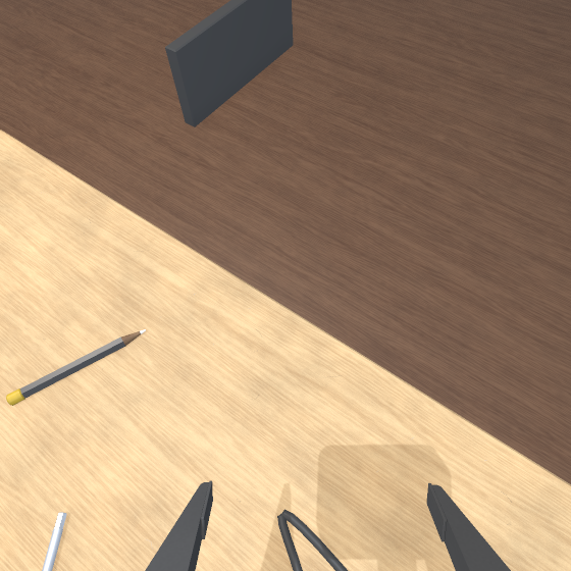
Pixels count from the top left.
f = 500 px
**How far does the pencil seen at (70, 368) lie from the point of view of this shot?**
399 mm

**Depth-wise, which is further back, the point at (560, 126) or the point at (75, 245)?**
The point at (560, 126)

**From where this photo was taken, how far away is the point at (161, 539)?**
337 mm

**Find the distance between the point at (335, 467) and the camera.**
357 mm

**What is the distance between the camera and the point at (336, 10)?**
2028 mm

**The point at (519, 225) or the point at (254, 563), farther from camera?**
The point at (519, 225)

